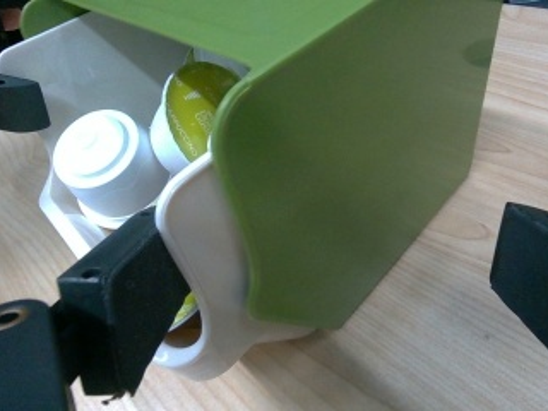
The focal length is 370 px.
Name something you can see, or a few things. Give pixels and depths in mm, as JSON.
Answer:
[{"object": "drawer", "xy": [199, 232], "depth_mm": 80}, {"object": "box", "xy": [353, 154], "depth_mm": 111}]

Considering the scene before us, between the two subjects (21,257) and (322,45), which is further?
(21,257)

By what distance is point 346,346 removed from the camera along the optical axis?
0.530ft

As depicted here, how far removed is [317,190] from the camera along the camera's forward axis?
107mm

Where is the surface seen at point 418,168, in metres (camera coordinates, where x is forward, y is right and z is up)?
(0.150, 0.060, 0.015)

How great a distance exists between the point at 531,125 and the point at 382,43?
179mm

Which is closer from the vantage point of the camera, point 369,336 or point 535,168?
point 369,336

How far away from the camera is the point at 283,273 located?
0.372 feet

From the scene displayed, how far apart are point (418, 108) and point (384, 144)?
2.1 centimetres

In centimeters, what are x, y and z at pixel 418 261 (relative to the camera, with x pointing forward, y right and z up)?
(17.9, 7.2, -2.8)

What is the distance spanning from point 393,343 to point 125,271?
0.13m

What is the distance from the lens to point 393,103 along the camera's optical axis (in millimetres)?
115

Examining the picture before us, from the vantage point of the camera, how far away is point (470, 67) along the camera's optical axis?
14.2 cm

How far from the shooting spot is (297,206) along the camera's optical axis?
103 millimetres

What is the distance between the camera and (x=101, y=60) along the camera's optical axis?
0.17 meters

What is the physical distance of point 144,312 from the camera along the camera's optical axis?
72 mm

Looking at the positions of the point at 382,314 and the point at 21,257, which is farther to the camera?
the point at 21,257

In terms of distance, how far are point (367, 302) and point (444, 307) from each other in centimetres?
3.4
